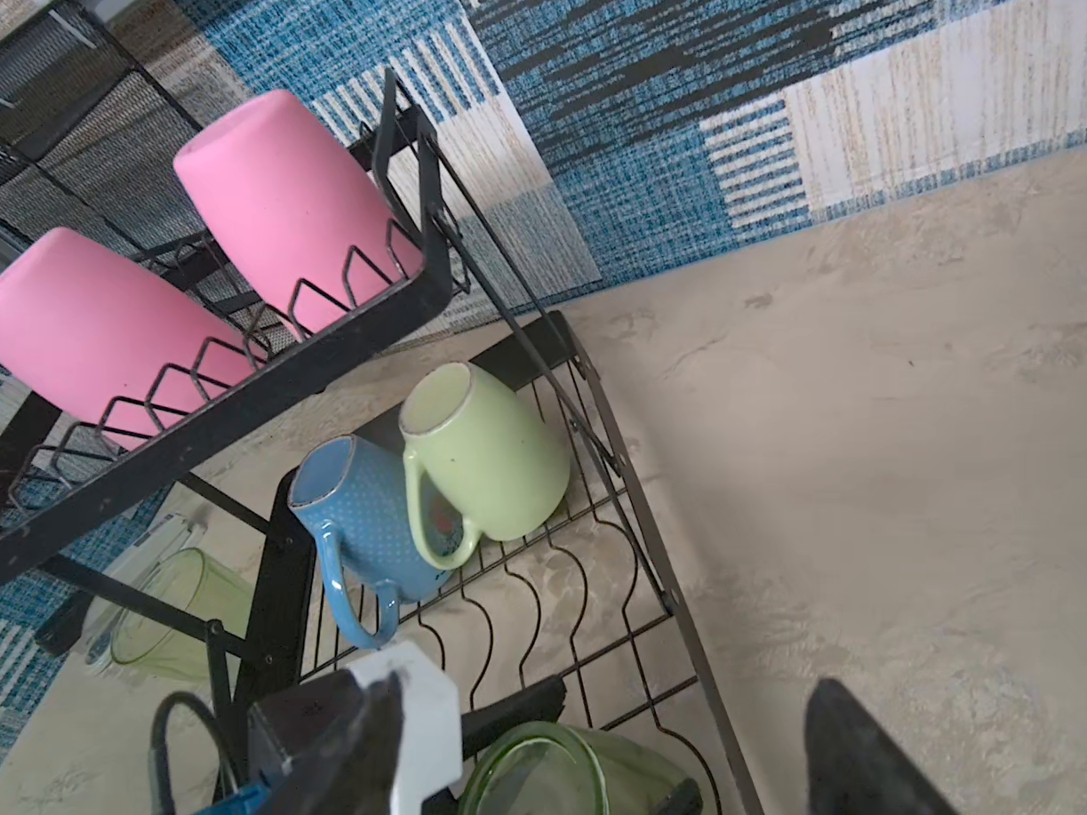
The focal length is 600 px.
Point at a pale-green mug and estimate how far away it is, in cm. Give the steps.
Location: (480, 440)
Endpoints: (432, 371), (512, 539)
Size in pixels = sqrt((512 - 432)**2 + (539 - 371)**2) = 186 px
Real size ~ 12.0 cm
Depth = focal length * real size / size in pixels = 600 * 12.0 / 186 = 38.7 cm
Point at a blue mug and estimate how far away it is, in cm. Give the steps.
Location: (349, 484)
Endpoints: (324, 443), (399, 612)
Size in pixels = sqrt((399 - 324)**2 + (612 - 443)**2) = 185 px
Real size ~ 11.8 cm
Depth = focal length * real size / size in pixels = 600 * 11.8 / 185 = 38.3 cm
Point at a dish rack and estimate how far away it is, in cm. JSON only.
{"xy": [563, 603], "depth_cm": 39.2}
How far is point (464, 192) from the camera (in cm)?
52.6
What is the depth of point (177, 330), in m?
0.300
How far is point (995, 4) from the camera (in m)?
0.419
